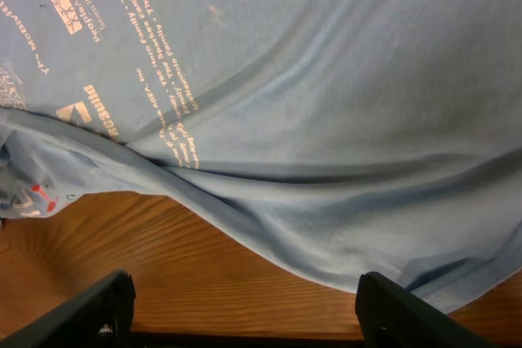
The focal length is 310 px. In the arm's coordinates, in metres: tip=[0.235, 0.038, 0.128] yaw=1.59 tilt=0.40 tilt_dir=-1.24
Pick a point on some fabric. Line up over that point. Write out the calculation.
Fabric: pixel (338, 122)
Going straight down, the gripper lands at: (324, 123)
Error right in the image ≈ 0.009 m
Error up in the image ≈ 0.003 m
Image right, in the arm's axes = (cos(yaw), sin(yaw)) = (cos(1.59), sin(1.59)) = (-0.019, 1.000)
Image up, in the arm's axes = (-sin(yaw), cos(yaw)) = (-1.000, -0.019)
Move = error right × image right + error up × image up = 0.009 × (-0.019, 1.000) + 0.003 × (-1.000, -0.019) = (-0.003, 0.009) m
New position = tip + move = (0.235, 0.038) + (-0.003, 0.009) = (0.232, 0.047) m
Distance to move = √((-0.003)² + 0.009²) = 0.009 m
Already lined up (within 0.02 m)? 0.009 < 0.02, so yes
